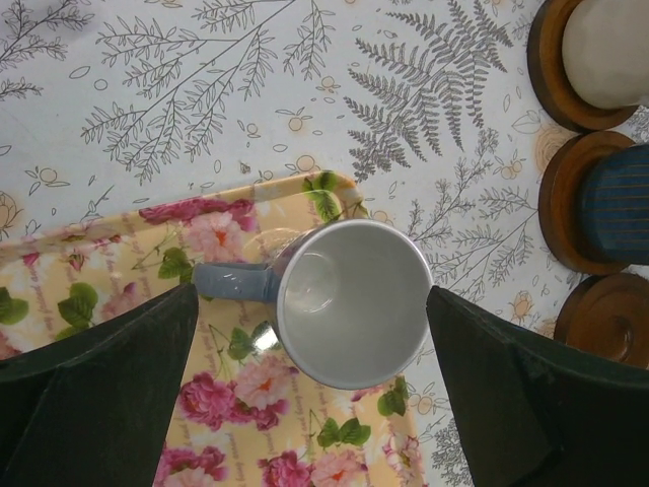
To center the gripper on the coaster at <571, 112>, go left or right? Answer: Right
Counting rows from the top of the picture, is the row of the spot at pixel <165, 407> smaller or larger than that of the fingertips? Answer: Larger
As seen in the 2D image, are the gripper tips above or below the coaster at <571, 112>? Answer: Below
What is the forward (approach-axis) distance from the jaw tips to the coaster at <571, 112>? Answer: 17.7 cm
